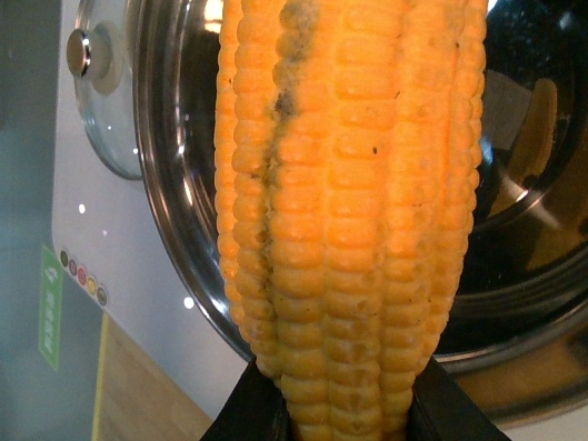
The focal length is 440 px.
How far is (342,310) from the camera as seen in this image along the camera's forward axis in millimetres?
65

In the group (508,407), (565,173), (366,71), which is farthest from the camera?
(565,173)

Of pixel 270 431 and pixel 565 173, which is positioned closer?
pixel 270 431

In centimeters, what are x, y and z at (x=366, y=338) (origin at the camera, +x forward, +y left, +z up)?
(6.6, -1.1, -1.8)

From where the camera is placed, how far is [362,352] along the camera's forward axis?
0.217 feet

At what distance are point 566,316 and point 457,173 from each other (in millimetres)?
78

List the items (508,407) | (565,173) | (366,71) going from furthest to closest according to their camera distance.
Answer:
(565,173) → (508,407) → (366,71)

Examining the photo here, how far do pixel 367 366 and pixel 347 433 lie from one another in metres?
0.012

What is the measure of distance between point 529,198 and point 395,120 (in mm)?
173

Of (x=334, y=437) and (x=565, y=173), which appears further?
(x=565, y=173)

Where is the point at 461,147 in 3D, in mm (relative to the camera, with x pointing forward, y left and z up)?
(71, -27, 12)

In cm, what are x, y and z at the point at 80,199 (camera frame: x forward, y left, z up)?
(60.7, 29.2, 2.9)

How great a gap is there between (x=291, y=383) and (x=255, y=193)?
0.030 metres

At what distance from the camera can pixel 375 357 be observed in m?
0.067

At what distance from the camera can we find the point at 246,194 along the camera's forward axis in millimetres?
70

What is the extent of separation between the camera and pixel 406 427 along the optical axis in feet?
0.240

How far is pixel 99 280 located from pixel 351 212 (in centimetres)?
61.0

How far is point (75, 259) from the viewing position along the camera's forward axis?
0.643m

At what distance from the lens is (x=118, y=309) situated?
0.577 m

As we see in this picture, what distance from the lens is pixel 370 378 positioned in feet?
0.220

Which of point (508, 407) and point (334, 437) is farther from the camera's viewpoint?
point (508, 407)

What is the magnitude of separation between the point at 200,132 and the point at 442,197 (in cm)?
16.9

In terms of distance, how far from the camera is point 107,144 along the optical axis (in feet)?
1.657
